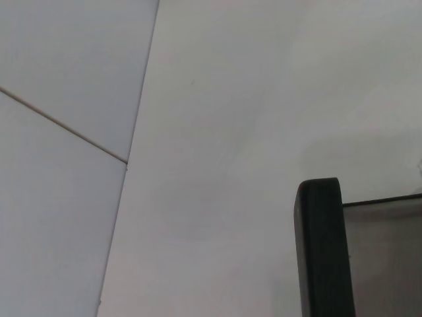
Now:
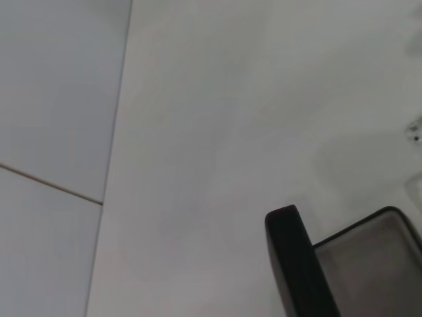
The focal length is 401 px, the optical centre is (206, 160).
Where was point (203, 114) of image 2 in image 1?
[240, 83]
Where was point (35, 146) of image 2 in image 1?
[68, 96]
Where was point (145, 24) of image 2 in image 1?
out of view
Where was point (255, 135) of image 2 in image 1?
[296, 107]
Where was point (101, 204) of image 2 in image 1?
[126, 163]
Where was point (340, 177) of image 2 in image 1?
[386, 154]
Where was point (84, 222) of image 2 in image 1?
[109, 178]
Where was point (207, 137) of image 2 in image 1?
[243, 105]
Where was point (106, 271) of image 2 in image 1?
[128, 228]
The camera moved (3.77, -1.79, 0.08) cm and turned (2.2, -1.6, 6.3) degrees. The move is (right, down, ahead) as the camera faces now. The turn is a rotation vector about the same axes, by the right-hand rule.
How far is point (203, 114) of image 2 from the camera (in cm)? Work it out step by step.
Same point in image 1: (240, 83)
Lens distortion: small
Corrected for the turn = (240, 83) rotated by (-2.2, 1.6, -6.3) degrees = (243, 95)
Shift in x = 243 − 203 = 40 px
Pixels from centre = 243 − 206 = 37 px
Depth = (focal length × move right − pixels from centre × move ahead) / shift = (401 × 3.77 − 37 × 0.08) / 40 = (1511.77 − 2.96) / 40 = 1508.81 / 40 = 37.7 cm
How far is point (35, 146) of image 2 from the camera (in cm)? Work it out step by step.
Same point in image 1: (68, 96)
Lens distortion: small
Corrected for the turn = (68, 96) rotated by (-2.2, 1.6, -6.3) degrees = (76, 127)
Shift in x = 76 − 35 = 41 px
Pixels from centre = 76 − 206 = -130 px
Depth = (focal length × move right − pixels from centre × move ahead) / shift = (401 × 3.77 − (-130) × 0.08) / 41 = (1511.77 − (-10.4)) / 41 = 1522.17 / 41 = 37.1 cm
